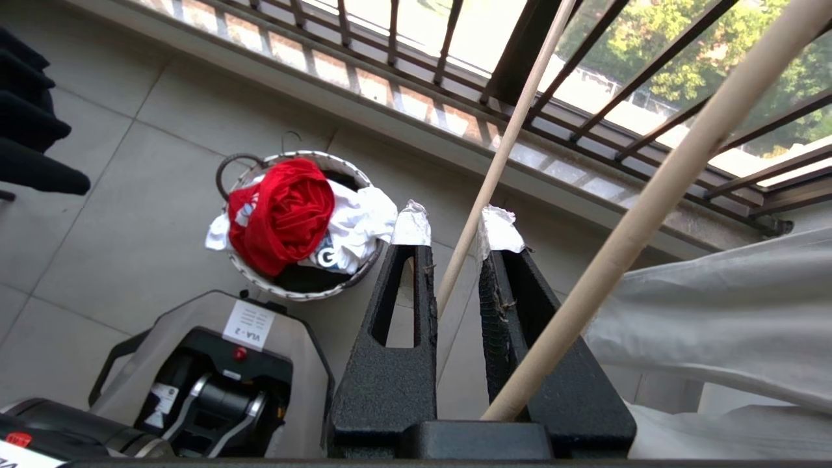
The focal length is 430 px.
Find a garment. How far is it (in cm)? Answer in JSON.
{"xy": [278, 208], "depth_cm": 89.6}
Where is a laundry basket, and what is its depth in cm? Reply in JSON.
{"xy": [336, 168], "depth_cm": 103.7}
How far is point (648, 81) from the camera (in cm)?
83.2
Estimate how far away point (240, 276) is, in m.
1.277
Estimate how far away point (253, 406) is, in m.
1.046
